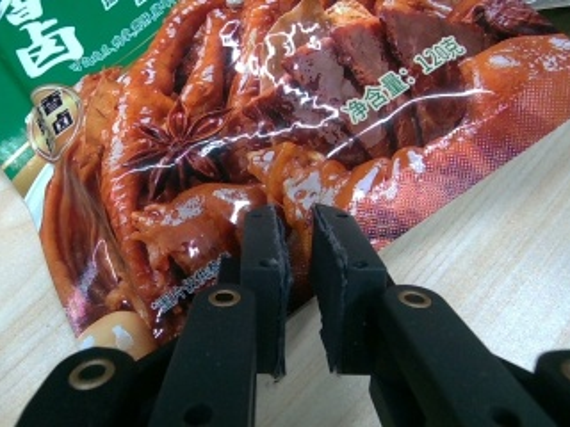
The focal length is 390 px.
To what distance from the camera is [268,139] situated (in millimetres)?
109

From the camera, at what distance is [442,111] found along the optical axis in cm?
10.8

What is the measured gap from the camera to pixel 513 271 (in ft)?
0.400

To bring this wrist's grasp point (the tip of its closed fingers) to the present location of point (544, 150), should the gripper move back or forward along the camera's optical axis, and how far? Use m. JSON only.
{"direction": "forward", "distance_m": 0.026}

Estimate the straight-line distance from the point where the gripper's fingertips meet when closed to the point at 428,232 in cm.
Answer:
4.5

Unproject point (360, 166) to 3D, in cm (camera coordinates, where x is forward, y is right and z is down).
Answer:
(10.7, 2.1, -1.3)

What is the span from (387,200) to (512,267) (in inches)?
1.93

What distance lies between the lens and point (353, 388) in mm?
107

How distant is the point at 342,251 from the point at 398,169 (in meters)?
0.042

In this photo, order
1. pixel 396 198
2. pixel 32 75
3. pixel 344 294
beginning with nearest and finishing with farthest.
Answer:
pixel 344 294 → pixel 396 198 → pixel 32 75

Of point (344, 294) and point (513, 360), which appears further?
point (513, 360)

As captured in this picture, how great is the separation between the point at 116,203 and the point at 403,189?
82 mm

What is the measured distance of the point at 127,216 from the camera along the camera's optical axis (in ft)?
0.361

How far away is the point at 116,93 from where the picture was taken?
0.398ft

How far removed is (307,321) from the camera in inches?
4.23

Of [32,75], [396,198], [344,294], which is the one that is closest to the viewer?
[344,294]

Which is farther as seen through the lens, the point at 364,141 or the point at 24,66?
the point at 24,66

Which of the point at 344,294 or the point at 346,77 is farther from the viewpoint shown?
the point at 346,77

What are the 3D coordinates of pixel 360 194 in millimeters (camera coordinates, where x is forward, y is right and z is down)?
(107, 20, -5)

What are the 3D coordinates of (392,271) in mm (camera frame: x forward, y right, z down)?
(121, 33, 18)

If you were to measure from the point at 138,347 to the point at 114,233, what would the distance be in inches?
1.38

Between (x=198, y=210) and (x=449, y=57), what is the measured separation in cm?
8.3

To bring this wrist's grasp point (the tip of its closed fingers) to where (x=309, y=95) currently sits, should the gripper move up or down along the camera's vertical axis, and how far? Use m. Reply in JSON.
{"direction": "up", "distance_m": 0.041}

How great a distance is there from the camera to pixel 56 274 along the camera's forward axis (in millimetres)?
113

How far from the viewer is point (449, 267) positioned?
0.399ft

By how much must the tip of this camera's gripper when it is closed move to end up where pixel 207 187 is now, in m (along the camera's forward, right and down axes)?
(-0.005, -0.025, -0.015)
